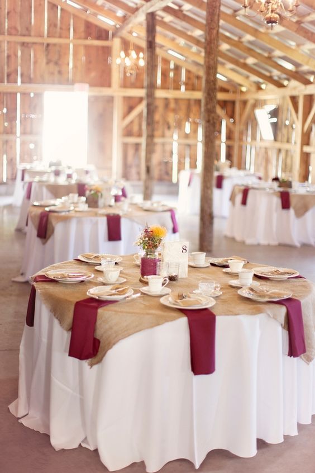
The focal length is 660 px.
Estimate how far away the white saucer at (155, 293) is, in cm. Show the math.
Opposite edges: (140, 291), (171, 291)
Actual size ≈ 15.1 cm
Apparent size = 171 − 140 = 31 px
Depth = focal length × actual size ÷ apparent size = 660 × 15.1 ÷ 31 = 321.5 cm
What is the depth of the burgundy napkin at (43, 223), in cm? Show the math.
Opposite edges: (44, 210), (41, 239)
Actual size ≈ 25.8 cm
Apparent size = √((44 − 41)² + (239 − 210)²) = 29 px
Depth = focal length × actual size ÷ apparent size = 660 × 25.8 ÷ 29 = 587.2 cm
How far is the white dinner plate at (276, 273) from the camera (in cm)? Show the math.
Opposite edges: (253, 271), (299, 275)
Actual size ≈ 26.1 cm
Apparent size = √((299 − 253)² + (275 − 271)²) = 46 px
Depth = focal length × actual size ÷ apparent size = 660 × 26.1 ÷ 46 = 374.5 cm
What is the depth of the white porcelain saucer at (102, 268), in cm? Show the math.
Opposite edges: (94, 268), (122, 268)
Actual size ≈ 15.8 cm
Apparent size = 122 − 94 = 28 px
Depth = focal length × actual size ÷ apparent size = 660 × 15.8 ÷ 28 = 372.4 cm
